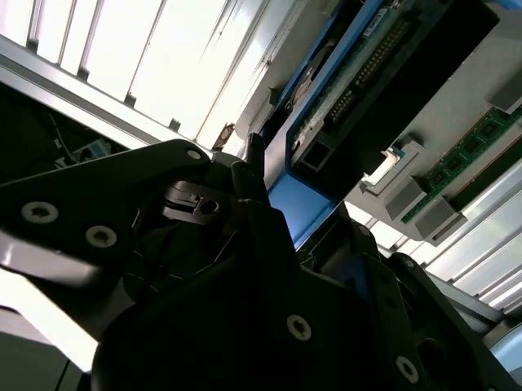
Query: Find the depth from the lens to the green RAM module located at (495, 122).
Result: That's 22.7 cm.
